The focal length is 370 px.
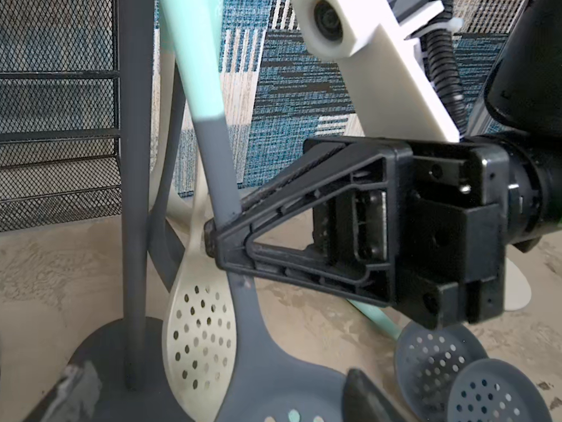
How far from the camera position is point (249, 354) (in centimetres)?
16.3

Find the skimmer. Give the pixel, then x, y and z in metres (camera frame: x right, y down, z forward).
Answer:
(221, 173), at (-0.025, -0.015, 0.149)

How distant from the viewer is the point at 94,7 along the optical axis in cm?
38.5

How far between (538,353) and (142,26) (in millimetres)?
576

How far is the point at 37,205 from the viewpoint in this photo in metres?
0.469

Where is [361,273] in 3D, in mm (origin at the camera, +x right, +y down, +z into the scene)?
(32, 24, 171)

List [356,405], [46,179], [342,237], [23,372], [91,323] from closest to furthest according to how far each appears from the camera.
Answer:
[356,405] → [342,237] → [23,372] → [91,323] → [46,179]

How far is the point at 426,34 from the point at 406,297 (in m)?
0.107

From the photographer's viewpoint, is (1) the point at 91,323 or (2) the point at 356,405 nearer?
(2) the point at 356,405

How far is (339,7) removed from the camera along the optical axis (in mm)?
147

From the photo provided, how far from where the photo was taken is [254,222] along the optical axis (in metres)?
0.151

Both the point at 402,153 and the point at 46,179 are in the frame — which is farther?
the point at 46,179

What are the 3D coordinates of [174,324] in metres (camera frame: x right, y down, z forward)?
(-0.064, 0.062, 0.218)

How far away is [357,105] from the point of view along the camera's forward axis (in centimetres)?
18.8

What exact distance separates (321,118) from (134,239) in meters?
0.508

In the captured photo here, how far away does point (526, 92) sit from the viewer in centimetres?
19.3

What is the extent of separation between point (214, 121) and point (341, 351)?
374 millimetres

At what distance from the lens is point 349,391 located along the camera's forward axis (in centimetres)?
10.4

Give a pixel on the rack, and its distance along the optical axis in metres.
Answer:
(132, 139), 0.207 metres
